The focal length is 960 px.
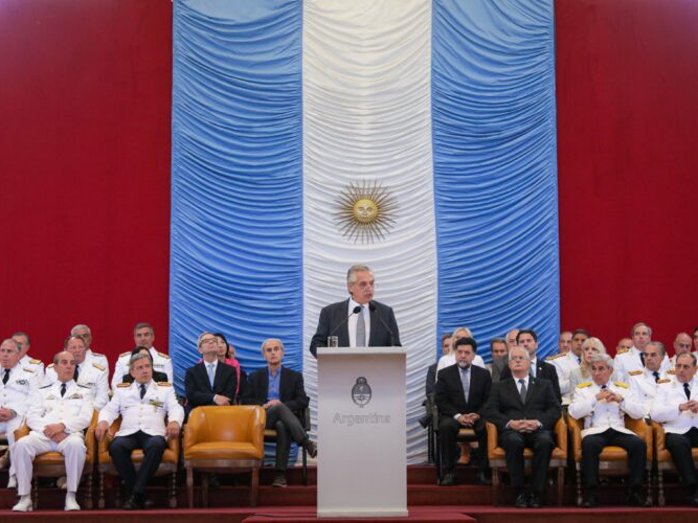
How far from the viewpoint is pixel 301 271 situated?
30.1 ft

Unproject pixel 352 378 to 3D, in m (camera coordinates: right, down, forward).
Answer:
(0.02, 0.62, 5.16)

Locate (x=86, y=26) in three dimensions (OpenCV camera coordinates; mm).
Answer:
(-2592, -2319, 9558)

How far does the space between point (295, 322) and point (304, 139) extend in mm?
1776

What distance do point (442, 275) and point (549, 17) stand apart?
280 cm

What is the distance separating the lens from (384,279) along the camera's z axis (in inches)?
361

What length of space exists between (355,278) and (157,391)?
2.41 meters

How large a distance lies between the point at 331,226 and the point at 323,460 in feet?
14.4

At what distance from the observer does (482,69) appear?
31.0 feet

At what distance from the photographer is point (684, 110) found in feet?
31.6

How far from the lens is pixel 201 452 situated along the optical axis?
22.0 feet

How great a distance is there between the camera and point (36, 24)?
9.52 metres

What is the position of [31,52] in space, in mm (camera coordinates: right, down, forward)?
(-3106, -2045, 9495)

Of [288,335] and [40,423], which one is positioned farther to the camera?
[288,335]

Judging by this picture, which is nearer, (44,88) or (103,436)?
(103,436)

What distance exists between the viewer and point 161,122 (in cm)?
952

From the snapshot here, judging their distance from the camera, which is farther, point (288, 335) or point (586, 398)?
point (288, 335)

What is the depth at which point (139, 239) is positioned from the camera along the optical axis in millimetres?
9408

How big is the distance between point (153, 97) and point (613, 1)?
15.5 ft

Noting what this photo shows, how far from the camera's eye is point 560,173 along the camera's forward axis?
9.58 meters

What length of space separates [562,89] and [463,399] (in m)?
3.79
